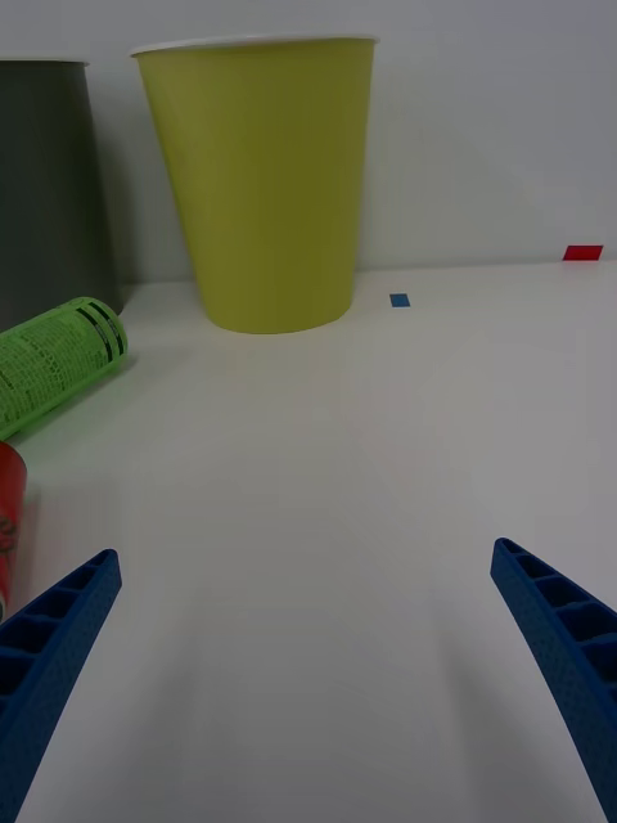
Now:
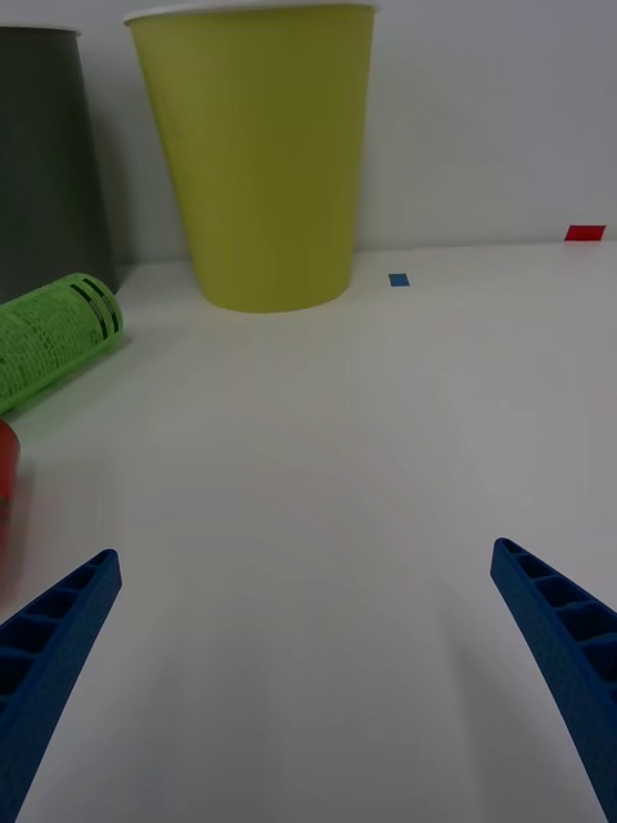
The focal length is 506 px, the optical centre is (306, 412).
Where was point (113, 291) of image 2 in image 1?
[118, 312]
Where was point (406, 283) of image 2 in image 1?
[407, 303]
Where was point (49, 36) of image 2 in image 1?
[59, 70]
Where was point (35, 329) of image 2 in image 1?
[42, 354]
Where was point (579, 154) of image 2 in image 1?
[576, 176]
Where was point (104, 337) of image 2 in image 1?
[109, 359]
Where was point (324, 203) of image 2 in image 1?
[326, 227]
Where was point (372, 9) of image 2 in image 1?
[372, 41]
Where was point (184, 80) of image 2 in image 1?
[189, 110]
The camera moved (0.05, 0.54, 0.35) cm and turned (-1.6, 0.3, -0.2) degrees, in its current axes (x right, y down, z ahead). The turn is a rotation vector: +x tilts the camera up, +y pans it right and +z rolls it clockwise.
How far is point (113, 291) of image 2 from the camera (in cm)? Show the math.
Same point in image 1: (118, 312)
Lens distortion: small
With the camera's turn undone = (118, 312) rotated by (1.6, -0.3, 0.2) degrees = (114, 296)
Shift in y = 296 - 291 = 5 px, too small to triangulate
Depth: about 53.8 cm
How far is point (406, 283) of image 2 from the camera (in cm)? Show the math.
Same point in image 1: (407, 303)
Lens distortion: small
With the camera's turn undone = (407, 303) rotated by (1.6, -0.3, 0.2) degrees = (405, 289)
Shift in y = 289 - 283 = 6 px, too small to triangulate
Depth: about 52.2 cm
